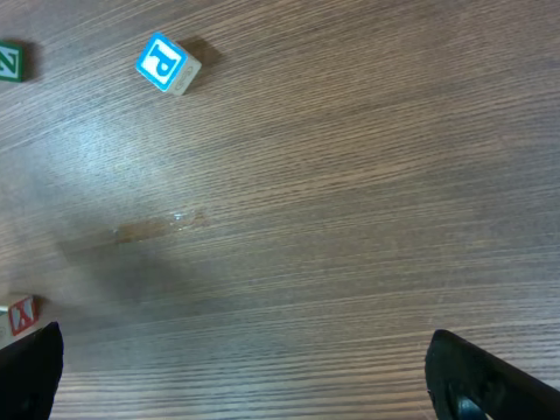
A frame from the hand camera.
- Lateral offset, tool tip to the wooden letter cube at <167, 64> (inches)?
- Roughly 2.1 inches left for the wooden letter cube at <167, 64>.
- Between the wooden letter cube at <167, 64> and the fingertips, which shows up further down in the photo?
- The fingertips are further down in the photo.
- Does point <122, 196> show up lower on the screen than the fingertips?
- No.
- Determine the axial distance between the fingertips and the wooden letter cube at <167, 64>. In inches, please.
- The wooden letter cube at <167, 64>: 8.0 inches.
